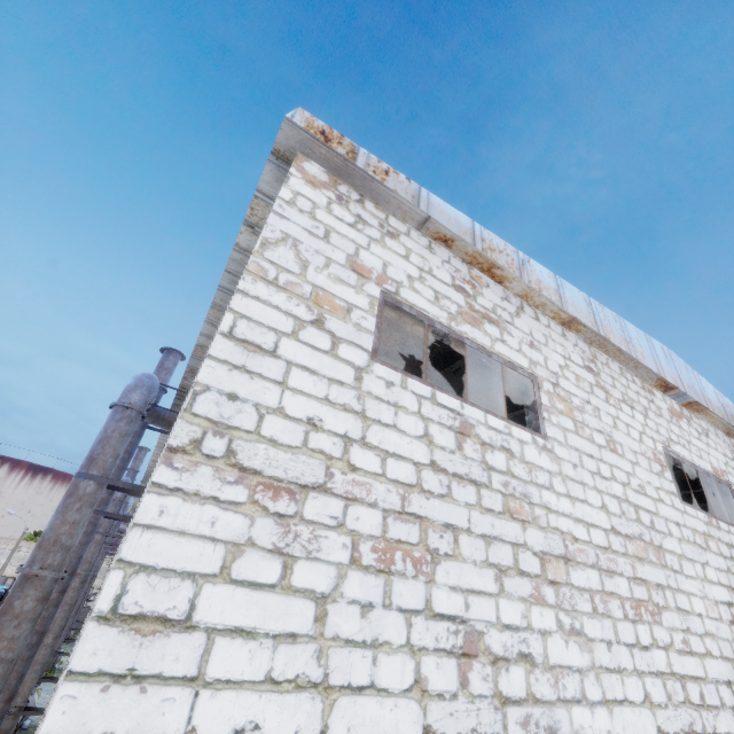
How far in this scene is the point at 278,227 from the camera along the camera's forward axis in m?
3.99

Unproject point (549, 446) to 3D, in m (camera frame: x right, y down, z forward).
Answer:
(2.48, 1.08, 4.98)

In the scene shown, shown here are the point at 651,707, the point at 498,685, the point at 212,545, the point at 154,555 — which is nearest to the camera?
the point at 154,555

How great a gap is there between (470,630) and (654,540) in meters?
3.99

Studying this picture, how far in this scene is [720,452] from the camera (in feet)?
28.1

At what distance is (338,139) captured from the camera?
483 centimetres

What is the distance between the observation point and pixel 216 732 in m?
2.07

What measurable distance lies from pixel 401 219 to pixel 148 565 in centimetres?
497

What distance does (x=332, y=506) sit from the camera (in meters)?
2.99

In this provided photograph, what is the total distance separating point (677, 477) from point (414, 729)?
14.3m

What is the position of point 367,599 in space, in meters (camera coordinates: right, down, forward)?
(0.00, 1.79, 2.83)

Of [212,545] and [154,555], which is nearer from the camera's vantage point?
[154,555]

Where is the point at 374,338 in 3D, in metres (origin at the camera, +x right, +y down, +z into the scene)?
(0.08, -0.31, 4.09)

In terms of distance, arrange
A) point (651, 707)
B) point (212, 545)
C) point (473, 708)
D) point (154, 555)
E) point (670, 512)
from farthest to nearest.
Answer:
point (670, 512) > point (651, 707) > point (473, 708) > point (212, 545) > point (154, 555)

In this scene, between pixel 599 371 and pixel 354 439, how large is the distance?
224 inches

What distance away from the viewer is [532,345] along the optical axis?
590cm

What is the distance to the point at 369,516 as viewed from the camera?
313 cm

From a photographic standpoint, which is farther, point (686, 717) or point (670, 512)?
point (670, 512)

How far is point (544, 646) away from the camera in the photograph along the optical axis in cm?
354

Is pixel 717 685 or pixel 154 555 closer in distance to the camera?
pixel 154 555

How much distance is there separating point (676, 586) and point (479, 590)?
154 inches

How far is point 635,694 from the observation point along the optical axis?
3910 mm

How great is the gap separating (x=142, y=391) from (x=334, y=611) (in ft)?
24.6
